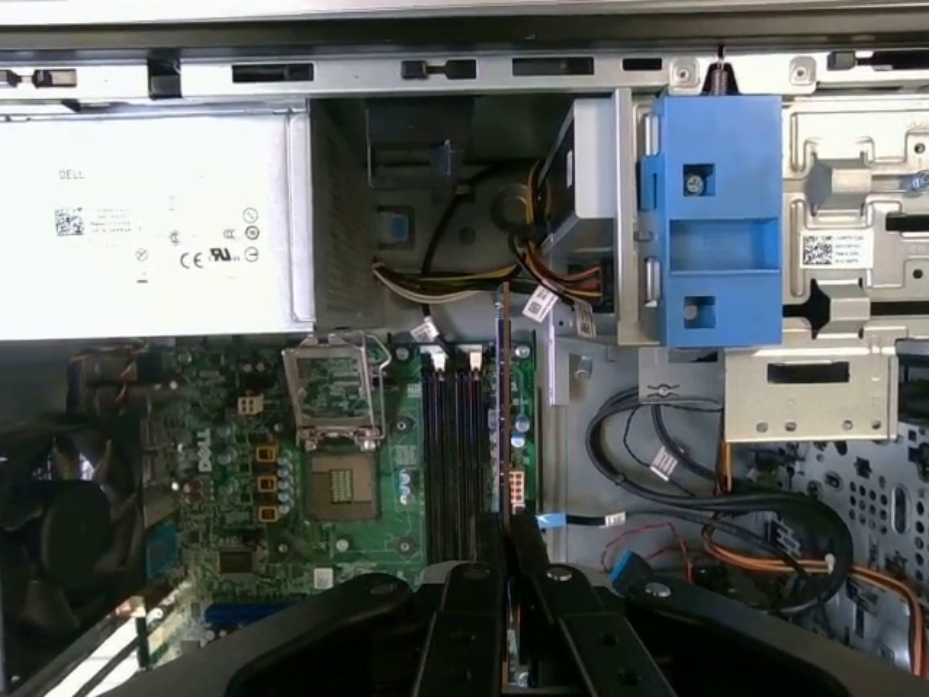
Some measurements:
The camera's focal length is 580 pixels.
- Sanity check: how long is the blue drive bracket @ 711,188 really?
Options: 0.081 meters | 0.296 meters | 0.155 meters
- 0.081 meters
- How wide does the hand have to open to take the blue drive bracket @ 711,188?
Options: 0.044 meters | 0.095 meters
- 0.044 meters
